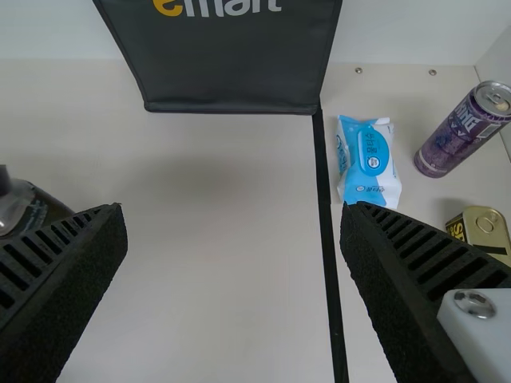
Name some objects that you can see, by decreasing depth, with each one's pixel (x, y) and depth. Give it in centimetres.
- blue wet wipes pack: [367, 170]; 43.7 cm
- black emart bag: [193, 56]; 43.6 cm
- gold Spam can: [484, 228]; 41.2 cm
- purple soda can: [485, 109]; 36.1 cm

